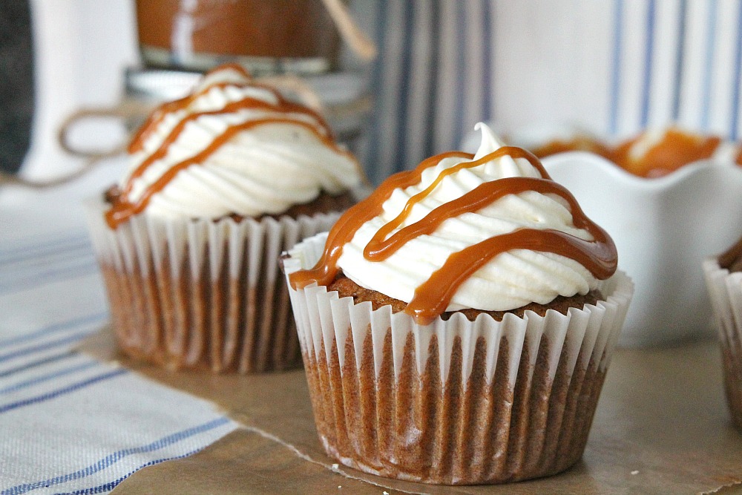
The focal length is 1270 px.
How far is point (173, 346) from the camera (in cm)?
32.9
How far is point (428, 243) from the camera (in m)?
0.254
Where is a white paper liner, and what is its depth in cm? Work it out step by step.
Location: (456, 358)
Opposite edges: (305, 367), (599, 391)
Size in the image = √((599 − 305)² + (391 − 367)²) = 295 px
True size ≈ 6.1 cm
Depth = focal length × true size ÷ size in the image = 1270 × 6.1 ÷ 295 = 26.3 cm
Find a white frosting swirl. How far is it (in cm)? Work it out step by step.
Location: (471, 230)
Opposite edges: (342, 248), (591, 239)
Size in the image = √((591 − 342)² + (248 − 239)²) = 249 px
True size ≈ 5.0 cm
Depth = focal length × true size ÷ size in the image = 1270 × 5.0 ÷ 249 = 25.5 cm
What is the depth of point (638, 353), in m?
0.336
